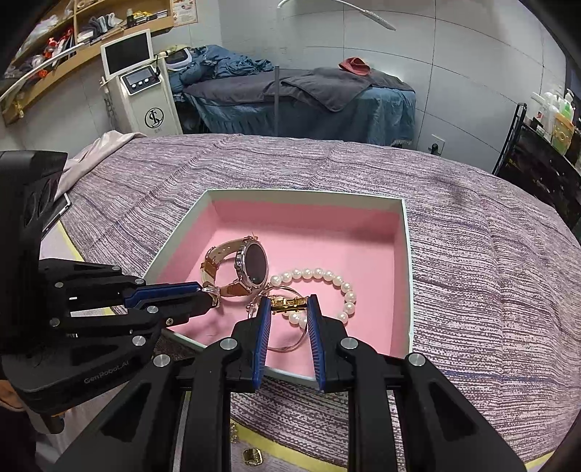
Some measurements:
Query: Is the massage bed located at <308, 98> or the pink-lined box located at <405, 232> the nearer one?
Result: pink-lined box
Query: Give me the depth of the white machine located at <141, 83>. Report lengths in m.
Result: 0.811
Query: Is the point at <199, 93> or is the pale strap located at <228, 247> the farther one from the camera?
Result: point at <199, 93>
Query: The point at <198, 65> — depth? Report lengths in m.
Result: 1.169
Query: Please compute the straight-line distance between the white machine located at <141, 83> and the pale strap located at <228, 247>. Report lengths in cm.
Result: 137.5
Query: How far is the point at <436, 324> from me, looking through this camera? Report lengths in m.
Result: 0.139
